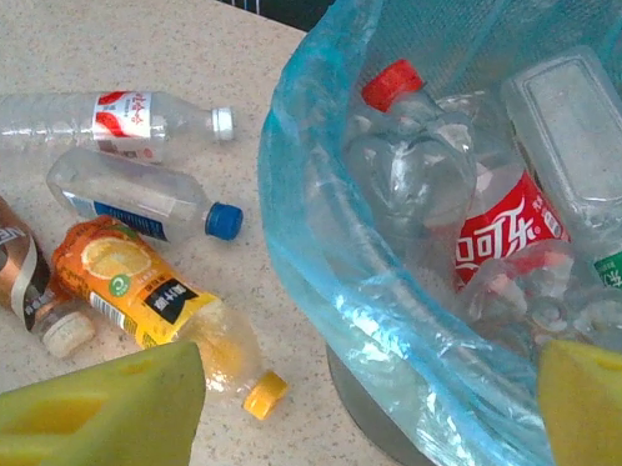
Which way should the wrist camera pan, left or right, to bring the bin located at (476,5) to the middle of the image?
Right.
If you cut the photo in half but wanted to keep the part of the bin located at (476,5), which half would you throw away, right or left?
Left.
